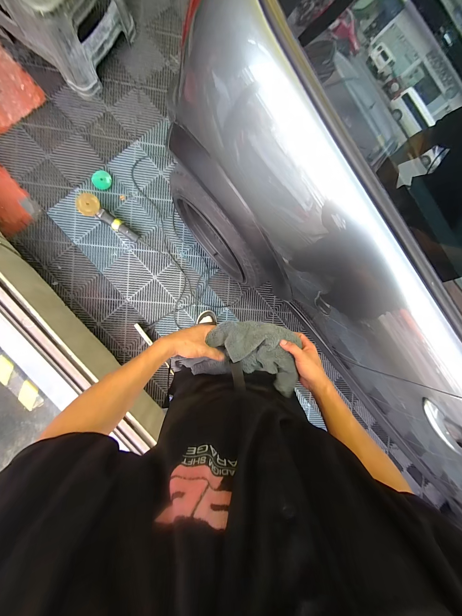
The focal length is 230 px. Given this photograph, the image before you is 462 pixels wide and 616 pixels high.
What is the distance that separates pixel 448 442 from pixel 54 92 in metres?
2.047

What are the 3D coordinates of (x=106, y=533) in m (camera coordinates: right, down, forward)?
(-0.091, 0.164, 0.168)

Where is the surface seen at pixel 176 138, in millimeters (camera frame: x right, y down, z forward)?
(-163, -503, 686)

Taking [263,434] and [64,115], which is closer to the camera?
[263,434]

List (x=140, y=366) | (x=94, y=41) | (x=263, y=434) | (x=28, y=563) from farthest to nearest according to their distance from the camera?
(x=94, y=41)
(x=140, y=366)
(x=263, y=434)
(x=28, y=563)

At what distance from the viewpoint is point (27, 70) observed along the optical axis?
1.103 m

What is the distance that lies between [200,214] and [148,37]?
41.95 inches

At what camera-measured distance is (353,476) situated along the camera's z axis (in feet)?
0.827

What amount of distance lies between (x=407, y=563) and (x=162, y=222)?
1322 mm

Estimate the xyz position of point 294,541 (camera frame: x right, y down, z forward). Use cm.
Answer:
(4.5, 16.6, 16.4)

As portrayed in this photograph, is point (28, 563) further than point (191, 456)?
No

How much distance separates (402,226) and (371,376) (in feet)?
2.310

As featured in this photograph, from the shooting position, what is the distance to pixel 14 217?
3.741ft

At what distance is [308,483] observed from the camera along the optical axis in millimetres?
222

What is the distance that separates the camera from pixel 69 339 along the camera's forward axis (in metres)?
1.036

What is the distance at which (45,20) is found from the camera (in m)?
0.852

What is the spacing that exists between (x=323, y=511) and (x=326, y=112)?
22.40 inches

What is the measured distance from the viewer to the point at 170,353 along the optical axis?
43.6cm

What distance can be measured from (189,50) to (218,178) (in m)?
0.283

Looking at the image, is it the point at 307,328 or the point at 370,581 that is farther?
the point at 307,328

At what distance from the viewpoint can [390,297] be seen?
59.1cm

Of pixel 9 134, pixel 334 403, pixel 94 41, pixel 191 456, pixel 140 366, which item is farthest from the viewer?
pixel 9 134

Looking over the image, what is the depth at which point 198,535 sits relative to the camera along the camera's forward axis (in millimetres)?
163
